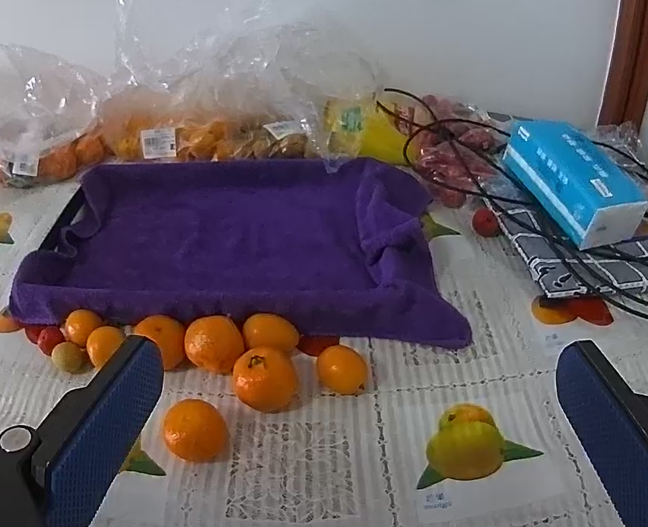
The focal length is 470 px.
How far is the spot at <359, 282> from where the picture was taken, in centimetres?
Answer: 39.8 cm.
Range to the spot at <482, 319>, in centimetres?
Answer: 36.9 cm.
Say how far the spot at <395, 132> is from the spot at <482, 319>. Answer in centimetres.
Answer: 27.3 cm.
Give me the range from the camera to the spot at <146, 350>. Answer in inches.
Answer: 4.2 in.
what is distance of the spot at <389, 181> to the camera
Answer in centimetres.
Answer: 46.3 cm.
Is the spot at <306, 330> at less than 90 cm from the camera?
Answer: Yes.
